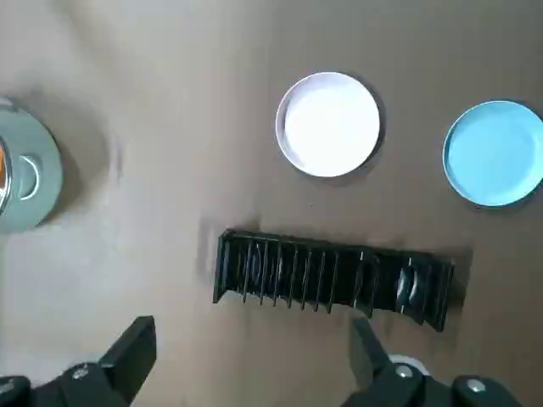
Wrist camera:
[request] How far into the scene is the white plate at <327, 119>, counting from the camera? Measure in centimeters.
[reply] That's 60.3 centimeters.
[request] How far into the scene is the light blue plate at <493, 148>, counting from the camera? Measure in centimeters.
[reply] That's 59.5 centimeters.
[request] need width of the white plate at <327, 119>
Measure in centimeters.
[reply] The white plate at <327, 119>: about 18.8 centimeters.
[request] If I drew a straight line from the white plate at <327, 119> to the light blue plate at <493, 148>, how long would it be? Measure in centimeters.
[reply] Looks like 30.8 centimeters.
